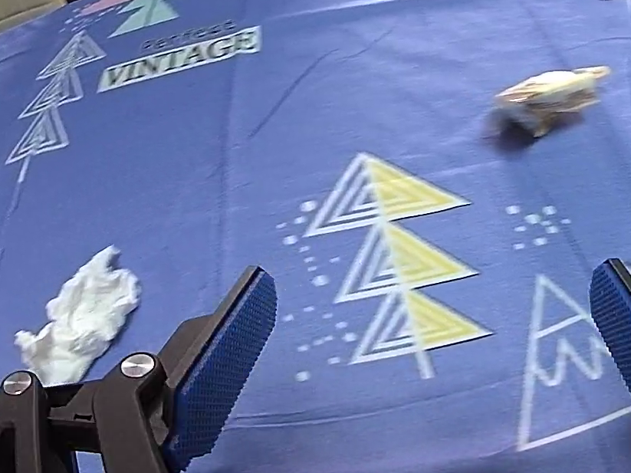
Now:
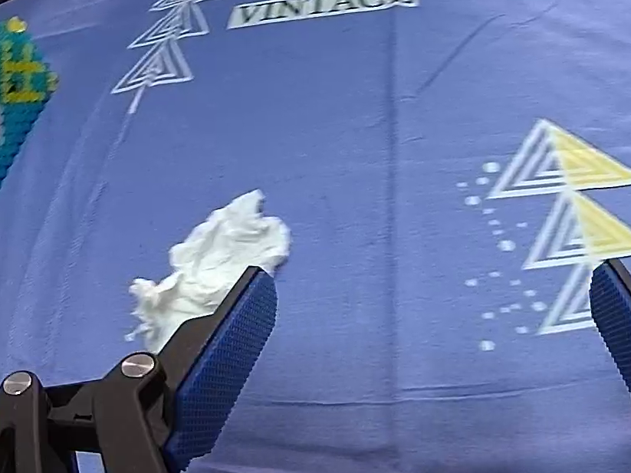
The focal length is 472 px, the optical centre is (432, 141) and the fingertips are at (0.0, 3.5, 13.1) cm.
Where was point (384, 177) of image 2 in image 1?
[215, 224]
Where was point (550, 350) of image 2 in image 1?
[361, 379]
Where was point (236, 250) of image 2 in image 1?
[96, 301]
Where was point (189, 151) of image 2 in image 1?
[64, 214]
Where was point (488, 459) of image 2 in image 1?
out of view
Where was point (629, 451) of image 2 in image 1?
out of view
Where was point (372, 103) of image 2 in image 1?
[209, 154]
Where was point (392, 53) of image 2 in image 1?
[230, 102]
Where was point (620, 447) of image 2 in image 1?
[437, 471]
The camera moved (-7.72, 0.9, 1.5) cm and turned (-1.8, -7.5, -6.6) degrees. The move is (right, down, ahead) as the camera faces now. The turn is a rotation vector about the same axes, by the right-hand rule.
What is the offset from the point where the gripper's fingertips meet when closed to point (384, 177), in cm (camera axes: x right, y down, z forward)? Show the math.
In image 1: (215, 224)
Lens distortion: too large to triangulate
Depth ≈ 27.8 cm
Right of the camera = (x - centre x) · depth / focal length = (384 - 432) · 27.8 / 472 = -2.8 cm
Down from the camera = (y - centre y) · depth / focal length = (177 - 141) · 27.8 / 472 = 2.1 cm
Offset = (right, down, depth) - fingertips = (-2.8, 2.1, 27.8) - (0.0, 3.5, 13.1) = (-2.8, -1.4, 14.7) cm
Would closing now pinch that exact spot? no
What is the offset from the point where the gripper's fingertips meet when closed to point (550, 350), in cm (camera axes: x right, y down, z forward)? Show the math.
In image 1: (361, 379)
Lens distortion: too large to triangulate
Depth ≈ 20.8 cm
Right of the camera ≈ 5.7 cm
Down from the camera ≈ 10.1 cm
Offset = (right, down, depth) - fingertips = (5.7, 10.1, 20.8) - (0.0, 3.5, 13.1) = (5.7, 6.6, 7.7) cm
Would closing now pinch that exact spot? no
